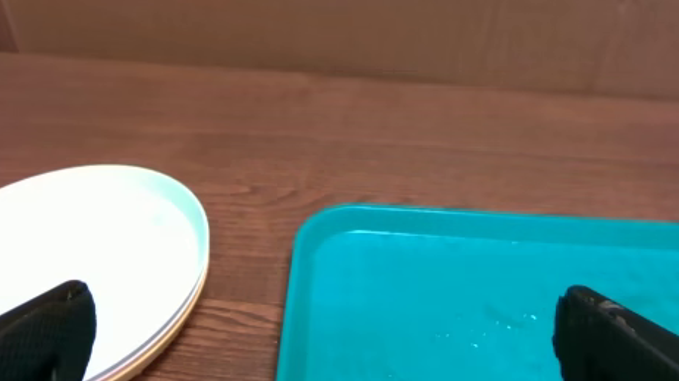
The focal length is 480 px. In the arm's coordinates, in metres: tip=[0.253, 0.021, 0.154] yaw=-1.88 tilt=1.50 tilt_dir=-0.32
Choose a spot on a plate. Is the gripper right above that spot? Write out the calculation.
Plate: pixel (100, 224)
Where the gripper would land: below the picture
Gap right in the picture ≈ -0.151 m
Gap up in the picture ≈ 0.197 m
Picture right, in the arm's axes = (cos(yaw), sin(yaw)) = (cos(-1.88), sin(-1.88)) = (-0.304, -0.953)
Picture up, in the arm's axes = (-sin(yaw), cos(yaw)) = (0.953, -0.304)
Move = gap right × picture right + gap up × picture up = -0.151 × (-0.304, -0.953) + 0.197 × (0.953, -0.304) = (0.234, 0.084) m
New position = tip + move = (0.253, 0.021) + (0.234, 0.084) = (0.487, 0.105) m
Length of the move = √(0.234² + 0.084²) = 0.249 m
Lined up (within 0.02 m)? 0.249 ≥ 0.02, so no
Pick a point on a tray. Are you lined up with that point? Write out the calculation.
Tray: pixel (427, 286)
Where the gripper would land: below the picture
Gap right in the picture ≈ 0.079 m
Gap up in the picture ≈ 0.157 m
Picture right, in the arm's axes = (cos(yaw), sin(yaw)) = (cos(-1.88), sin(-1.88)) = (-0.304, -0.953)
Picture up, in the arm's axes = (-sin(yaw), cos(yaw)) = (0.953, -0.304)
Move = gap right × picture right + gap up × picture up = 0.079 × (-0.304, -0.953) + 0.157 × (0.953, -0.304) = (0.126, -0.123) m
New position = tip + move = (0.253, 0.021) + (0.126, -0.123) = (0.379, -0.102) m
Length of the move = √(0.126² + (-0.123)²) = 0.176 m
Lined up (within 0.02 m)? 0.176 ≥ 0.02, so no
